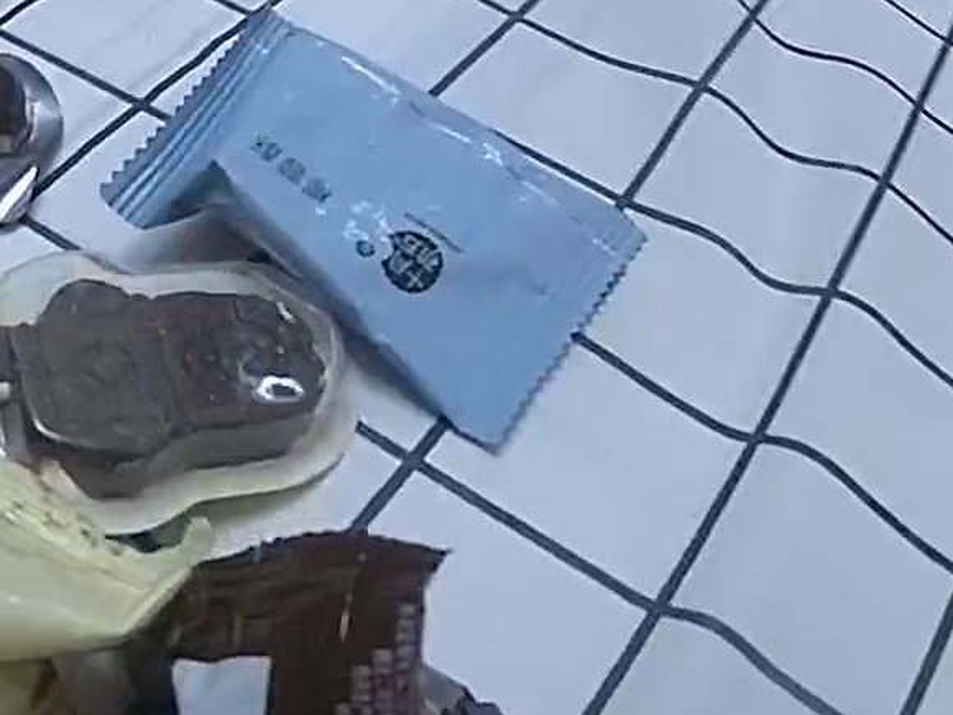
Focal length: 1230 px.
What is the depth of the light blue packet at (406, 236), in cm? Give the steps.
Physical span ~ 8.0 cm
Endpoints: (188, 98), (569, 339)
Span in pixels = sqrt((569 - 188)**2 + (339 - 98)**2) = 451 px
Depth = focal length * physical span / span in pixels = 1230 * 8.0 / 451 = 21.8 cm
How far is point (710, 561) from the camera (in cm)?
19.0
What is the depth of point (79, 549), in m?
0.134
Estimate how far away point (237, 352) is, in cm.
19.5
